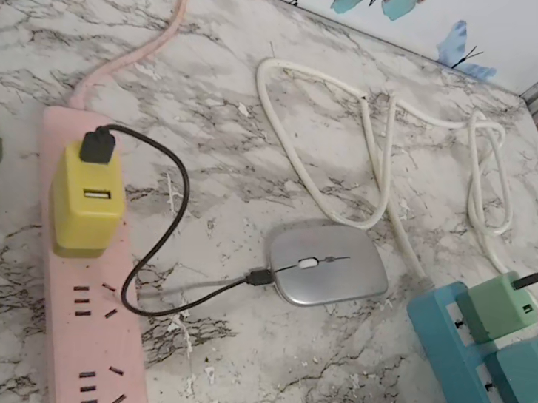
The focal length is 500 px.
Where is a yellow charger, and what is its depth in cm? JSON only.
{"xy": [86, 188], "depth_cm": 23.2}
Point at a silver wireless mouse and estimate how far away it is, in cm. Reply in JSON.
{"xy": [323, 259], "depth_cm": 36.5}
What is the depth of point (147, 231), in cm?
32.3
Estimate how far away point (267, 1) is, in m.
0.506
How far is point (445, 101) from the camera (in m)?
0.610
